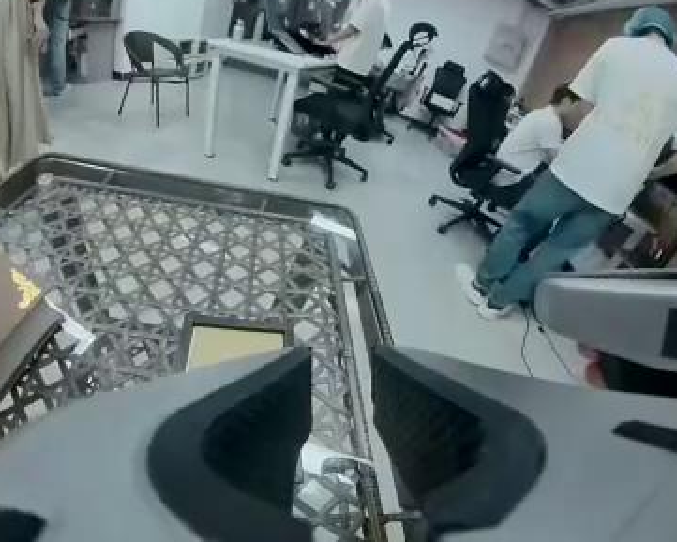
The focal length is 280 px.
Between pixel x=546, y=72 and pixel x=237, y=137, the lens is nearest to pixel x=237, y=137.
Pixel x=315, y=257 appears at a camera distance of 0.43 metres.
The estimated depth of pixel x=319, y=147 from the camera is 1.95 metres.
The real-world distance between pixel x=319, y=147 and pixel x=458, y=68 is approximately 3.26 metres.
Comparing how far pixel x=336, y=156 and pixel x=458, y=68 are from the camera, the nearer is pixel x=336, y=156.
